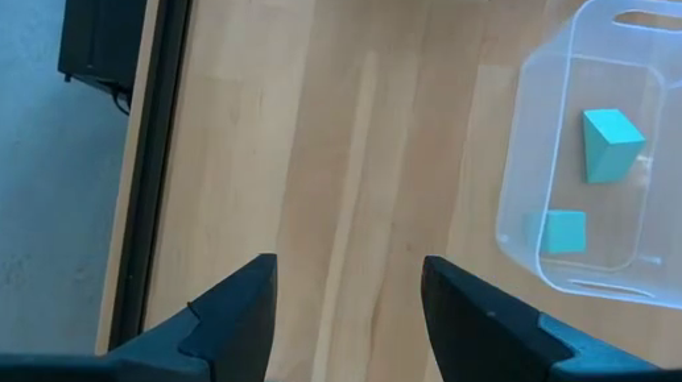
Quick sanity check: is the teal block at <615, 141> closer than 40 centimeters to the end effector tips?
yes

